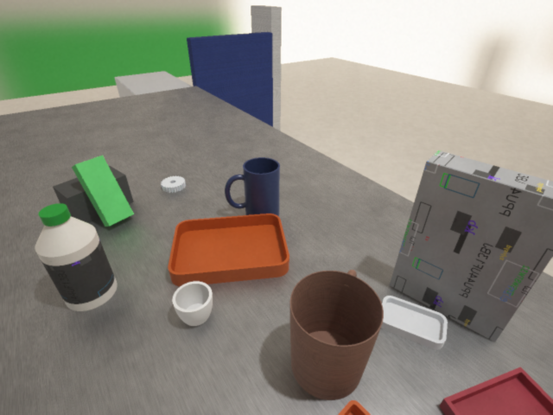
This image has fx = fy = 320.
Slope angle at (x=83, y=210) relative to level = 90 deg
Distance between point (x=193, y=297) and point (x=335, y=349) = 23 centimeters
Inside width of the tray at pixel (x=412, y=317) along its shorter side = 4 centimeters
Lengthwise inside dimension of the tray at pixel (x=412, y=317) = 7 centimeters
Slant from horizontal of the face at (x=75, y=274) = 90 deg
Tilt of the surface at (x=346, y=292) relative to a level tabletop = 88 deg
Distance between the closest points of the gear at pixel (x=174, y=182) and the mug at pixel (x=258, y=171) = 16 centimeters
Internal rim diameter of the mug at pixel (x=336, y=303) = 9 centimeters
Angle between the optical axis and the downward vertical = 55 deg
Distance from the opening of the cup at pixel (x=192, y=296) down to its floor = 3 centimeters
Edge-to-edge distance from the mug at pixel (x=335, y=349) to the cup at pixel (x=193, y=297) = 11 centimeters
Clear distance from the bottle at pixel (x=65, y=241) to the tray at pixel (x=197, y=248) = 8 centimeters
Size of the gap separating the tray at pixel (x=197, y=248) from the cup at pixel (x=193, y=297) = 3 centimeters
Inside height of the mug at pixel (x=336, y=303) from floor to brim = 10 centimeters
